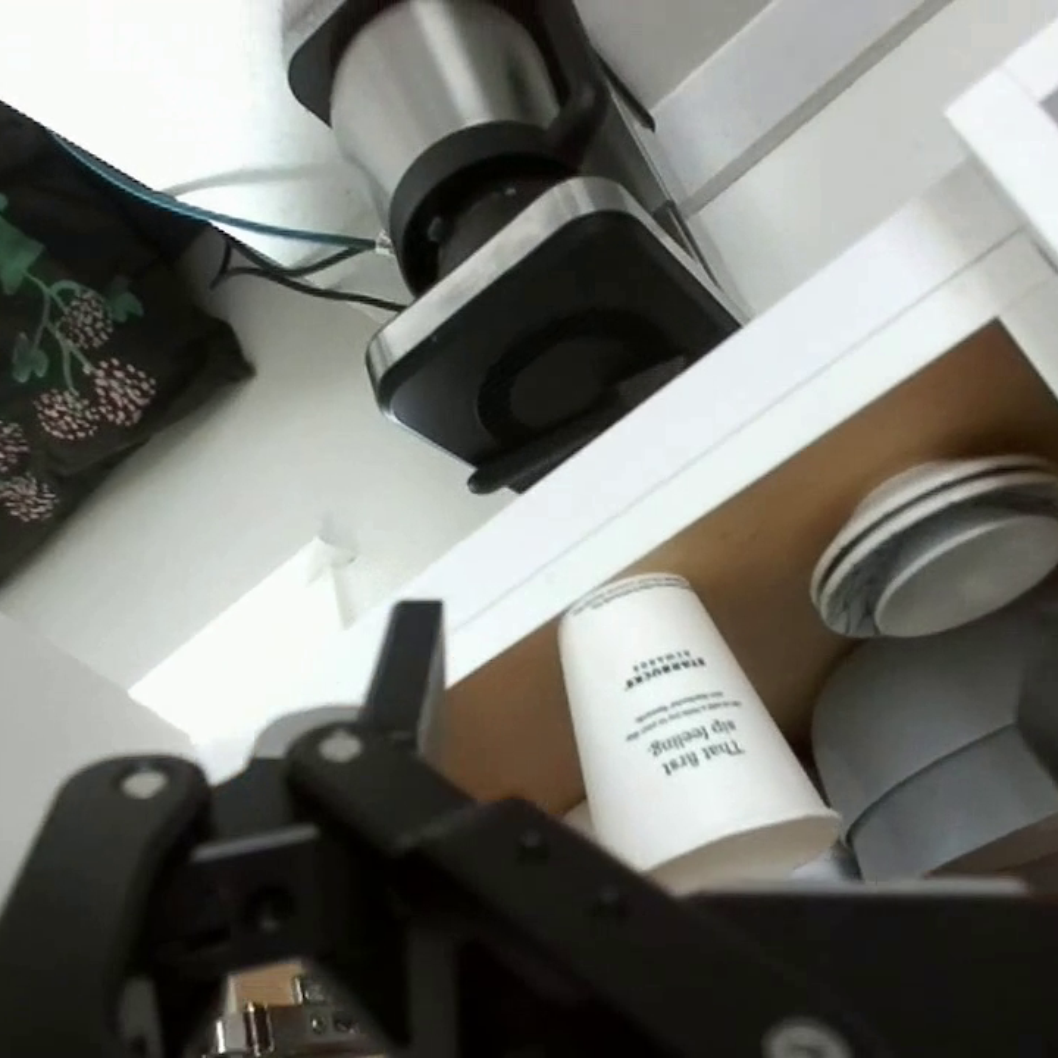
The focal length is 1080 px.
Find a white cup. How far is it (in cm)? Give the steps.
Position in the image: (678, 719)
Edges: (586, 801), (757, 692)
Size in the image = sqrt((757 - 586)^2 + (801 - 692)^2) = 203 px
True size: about 6.4 cm
Depth = focal length * true size / size in the image = 1080 * 6.4 / 203 = 34.0 cm
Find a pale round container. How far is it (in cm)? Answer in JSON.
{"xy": [900, 726], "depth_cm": 42.7}
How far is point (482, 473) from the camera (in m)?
0.661
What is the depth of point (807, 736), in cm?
54.1
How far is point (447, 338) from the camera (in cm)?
56.1
